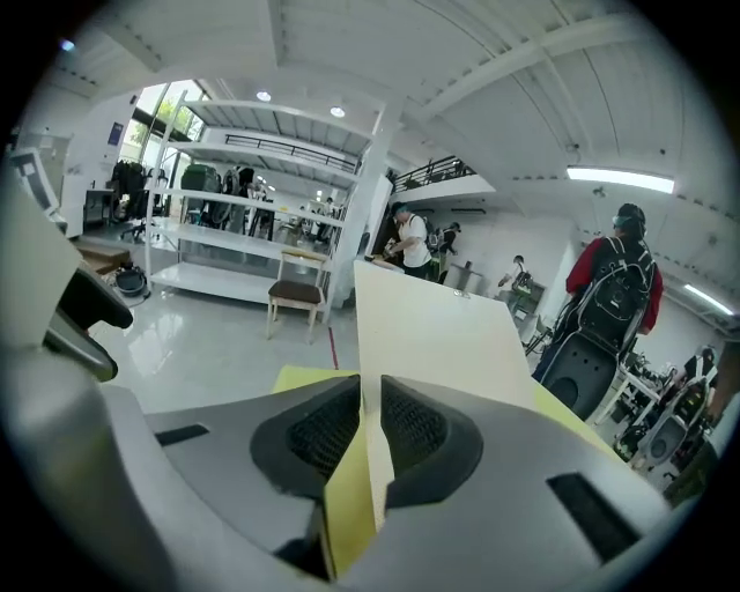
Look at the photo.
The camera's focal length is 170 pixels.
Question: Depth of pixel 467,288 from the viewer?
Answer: 4129 millimetres.

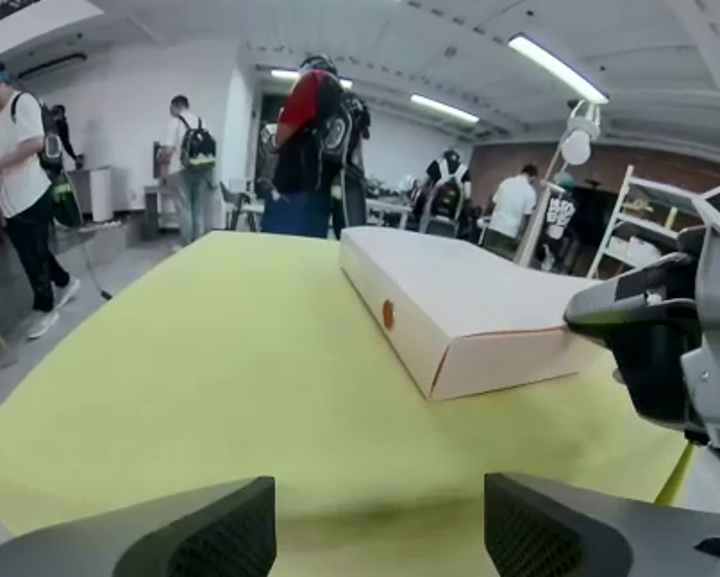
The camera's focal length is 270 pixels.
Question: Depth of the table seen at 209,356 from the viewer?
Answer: 201 millimetres.

